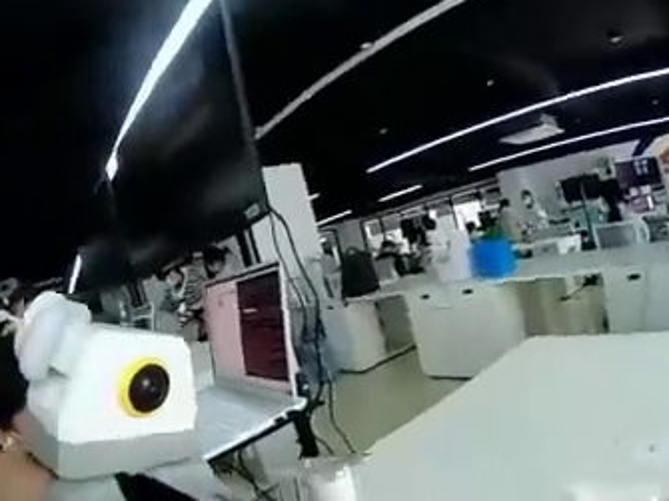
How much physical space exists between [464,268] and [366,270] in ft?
3.579

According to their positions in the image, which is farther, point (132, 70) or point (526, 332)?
point (526, 332)

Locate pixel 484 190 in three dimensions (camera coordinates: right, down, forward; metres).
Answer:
(1.939, -0.847, 5.266)

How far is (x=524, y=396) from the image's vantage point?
2.429ft

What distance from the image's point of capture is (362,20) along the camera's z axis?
272.4 cm

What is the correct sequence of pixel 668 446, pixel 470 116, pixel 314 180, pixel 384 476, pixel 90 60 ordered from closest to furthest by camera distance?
pixel 668 446
pixel 384 476
pixel 90 60
pixel 470 116
pixel 314 180

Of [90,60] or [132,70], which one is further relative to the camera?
[132,70]

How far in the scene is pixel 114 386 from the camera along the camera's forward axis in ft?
0.469

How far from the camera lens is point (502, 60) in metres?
3.409

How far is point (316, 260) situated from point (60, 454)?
3.959m

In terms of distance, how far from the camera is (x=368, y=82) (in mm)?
3710

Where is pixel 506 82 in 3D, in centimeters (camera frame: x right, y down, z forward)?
(170.4, -179.7, 382.7)

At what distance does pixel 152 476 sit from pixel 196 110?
1.893 feet

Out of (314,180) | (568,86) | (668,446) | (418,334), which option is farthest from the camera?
(314,180)

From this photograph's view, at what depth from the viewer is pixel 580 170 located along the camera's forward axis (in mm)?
4547

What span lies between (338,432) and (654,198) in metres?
4.136

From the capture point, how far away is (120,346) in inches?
5.87

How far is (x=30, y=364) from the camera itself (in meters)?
0.140

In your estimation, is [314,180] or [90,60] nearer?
[90,60]

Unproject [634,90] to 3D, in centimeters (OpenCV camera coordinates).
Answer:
(339.4, -209.2, 375.1)

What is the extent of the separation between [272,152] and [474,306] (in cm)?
311.6

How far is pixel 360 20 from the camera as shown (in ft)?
8.923

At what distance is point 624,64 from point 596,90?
0.622 m
